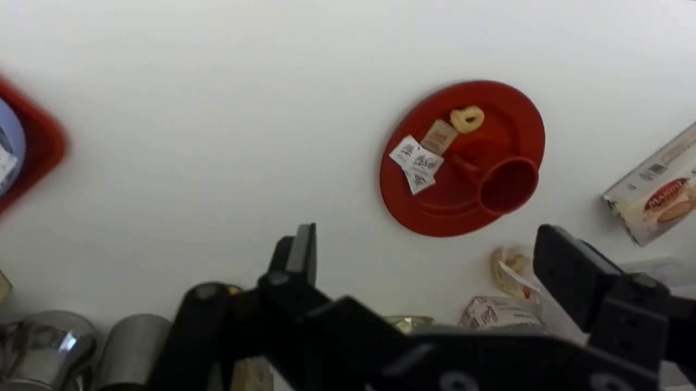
The span of the cup at (508, 187) from edge to edge is 7.7 cm.
The depth of the cup at (508, 187) is 60.3 cm.
